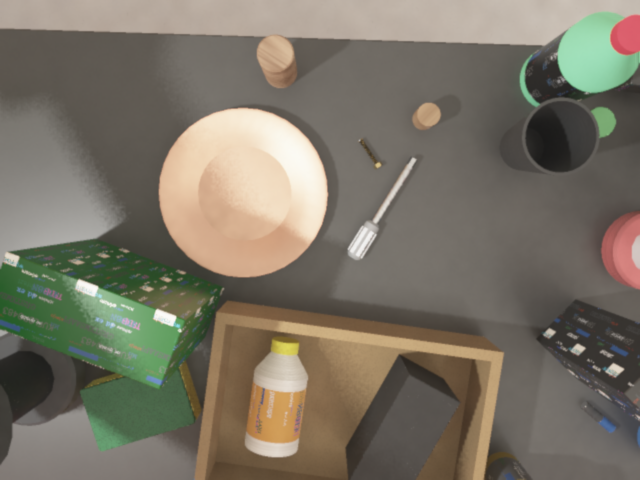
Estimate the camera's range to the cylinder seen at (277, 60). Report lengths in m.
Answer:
Roughly 0.604 m.
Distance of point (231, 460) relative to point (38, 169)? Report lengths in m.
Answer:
About 0.402 m, straight-line.
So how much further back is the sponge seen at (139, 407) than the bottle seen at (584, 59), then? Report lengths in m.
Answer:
Just about 0.127 m.
